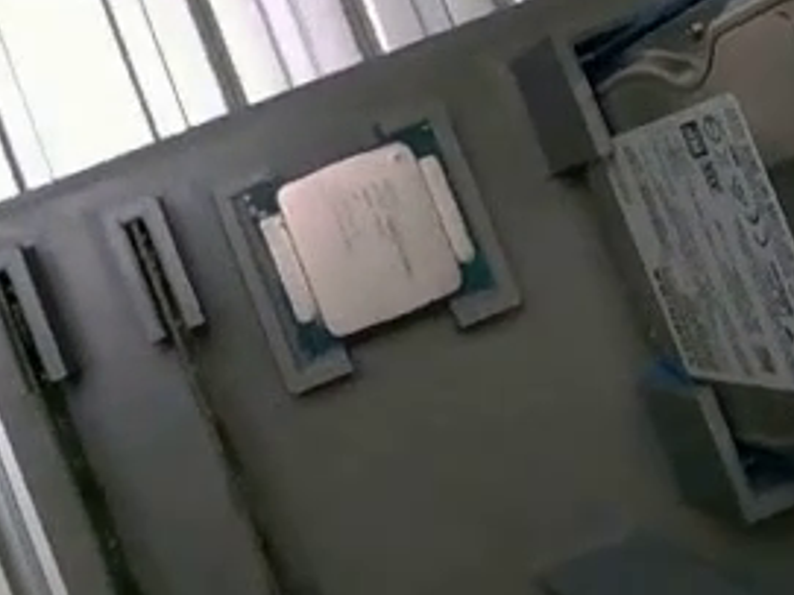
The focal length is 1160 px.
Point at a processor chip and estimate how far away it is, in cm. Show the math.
Pixel: (379, 262)
Edge pixels: (343, 160), (400, 314)
Size in pixels = √((400 − 343)² + (314 − 160)²) = 164 px
True size ≈ 4.2 cm
Distance = focal length × true size / size in pixels = 1160 × 4.2 / 164 = 29.7 cm
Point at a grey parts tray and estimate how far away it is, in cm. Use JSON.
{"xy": [438, 455], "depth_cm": 30.6}
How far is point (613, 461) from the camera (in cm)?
30.7
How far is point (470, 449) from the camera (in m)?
0.306
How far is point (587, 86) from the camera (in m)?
0.276
